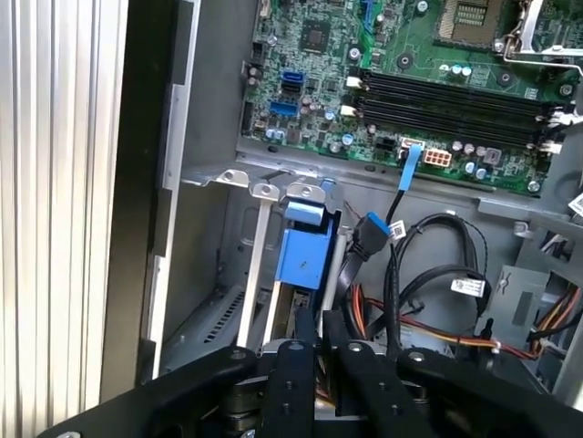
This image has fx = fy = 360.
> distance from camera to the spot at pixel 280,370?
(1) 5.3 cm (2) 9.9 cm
2
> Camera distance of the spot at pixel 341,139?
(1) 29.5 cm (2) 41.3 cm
1
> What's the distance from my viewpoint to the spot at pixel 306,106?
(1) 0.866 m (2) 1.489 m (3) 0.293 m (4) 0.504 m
3
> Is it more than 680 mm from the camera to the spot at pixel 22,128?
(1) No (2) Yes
1
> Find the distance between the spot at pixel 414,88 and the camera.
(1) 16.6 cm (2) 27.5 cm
2
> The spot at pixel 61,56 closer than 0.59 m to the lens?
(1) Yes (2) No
1
